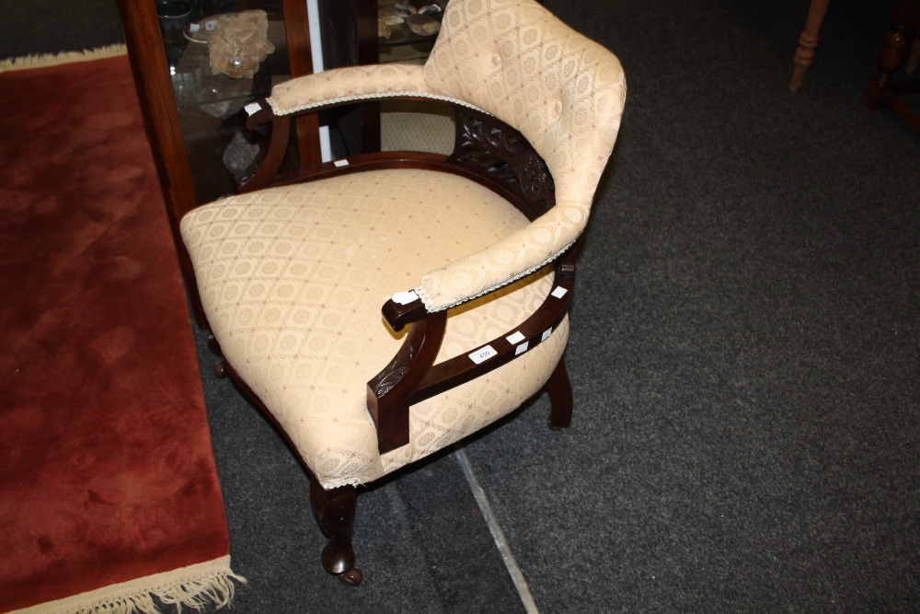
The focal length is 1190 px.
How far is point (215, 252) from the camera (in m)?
1.82
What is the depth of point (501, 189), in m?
1.96
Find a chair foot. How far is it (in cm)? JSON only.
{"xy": [337, 528], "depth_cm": 179.0}
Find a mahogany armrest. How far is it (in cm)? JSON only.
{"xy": [455, 370], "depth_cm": 166.8}
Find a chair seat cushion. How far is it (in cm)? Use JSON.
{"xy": [336, 296], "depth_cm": 175.3}
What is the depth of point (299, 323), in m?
1.73
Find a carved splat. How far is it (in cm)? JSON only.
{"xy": [503, 158], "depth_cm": 192.8}
